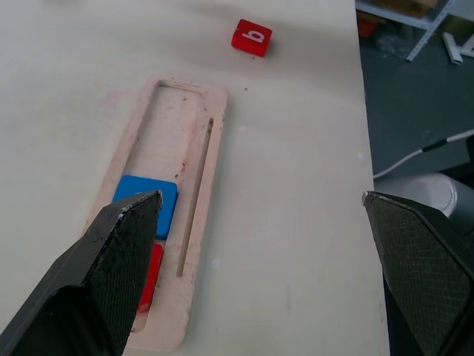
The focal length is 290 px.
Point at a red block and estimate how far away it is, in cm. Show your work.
Location: (250, 38)
Endpoints: (235, 32), (268, 44)
Apparent size = √((268 − 235)² + (44 − 32)²) = 35 px
Real size ≈ 3.0 cm
Distance from the camera = focal length × real size / apparent size = 290 × 3.0 / 35 = 24.9 cm
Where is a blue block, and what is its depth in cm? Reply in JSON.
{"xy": [130, 185], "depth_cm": 16.2}
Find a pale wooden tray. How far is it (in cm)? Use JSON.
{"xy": [160, 146], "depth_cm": 18.7}
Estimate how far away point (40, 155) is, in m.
0.171
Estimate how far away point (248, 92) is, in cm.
22.7
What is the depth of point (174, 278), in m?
0.146
